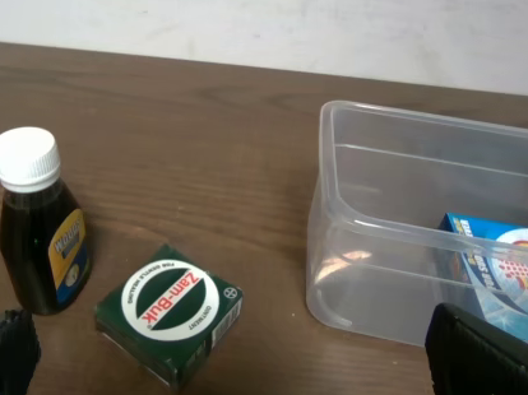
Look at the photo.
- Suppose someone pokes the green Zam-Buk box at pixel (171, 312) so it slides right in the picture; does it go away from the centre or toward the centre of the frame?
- Toward the centre.
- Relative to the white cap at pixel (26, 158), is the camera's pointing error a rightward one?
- Yes.
